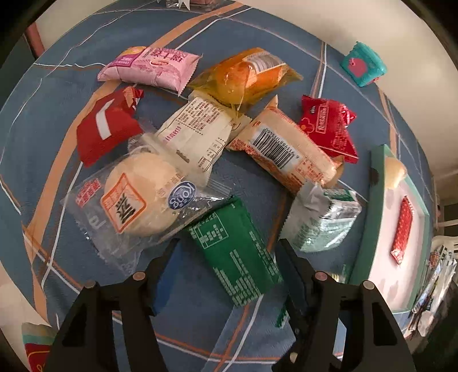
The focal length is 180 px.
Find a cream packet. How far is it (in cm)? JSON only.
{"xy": [197, 132], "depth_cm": 13.1}
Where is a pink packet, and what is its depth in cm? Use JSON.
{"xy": [149, 68], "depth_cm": 11.9}
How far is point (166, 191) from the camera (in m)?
0.092
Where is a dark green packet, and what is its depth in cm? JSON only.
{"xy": [235, 249], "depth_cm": 11.1}
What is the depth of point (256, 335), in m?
0.127
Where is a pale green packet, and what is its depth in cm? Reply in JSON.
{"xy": [323, 220], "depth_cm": 10.9}
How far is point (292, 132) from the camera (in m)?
0.121
